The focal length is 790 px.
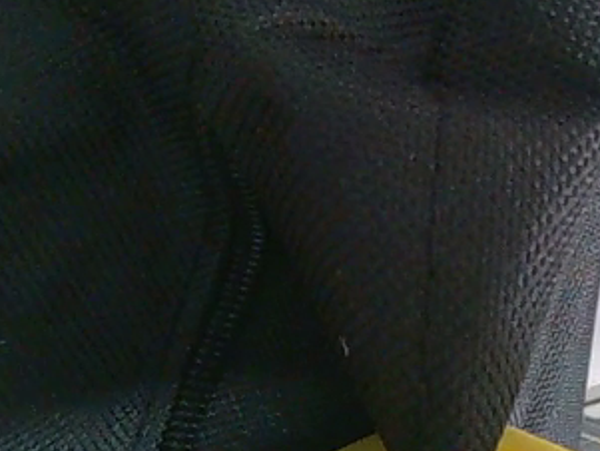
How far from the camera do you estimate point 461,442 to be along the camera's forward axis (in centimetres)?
6.8

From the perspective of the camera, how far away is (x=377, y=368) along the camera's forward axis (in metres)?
0.071

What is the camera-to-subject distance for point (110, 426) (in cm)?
10.2

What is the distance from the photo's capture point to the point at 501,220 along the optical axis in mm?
67

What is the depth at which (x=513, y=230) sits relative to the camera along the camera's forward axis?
6.6cm

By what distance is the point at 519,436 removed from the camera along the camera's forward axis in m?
0.084

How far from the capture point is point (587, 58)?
7.1cm

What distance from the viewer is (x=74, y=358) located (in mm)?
102
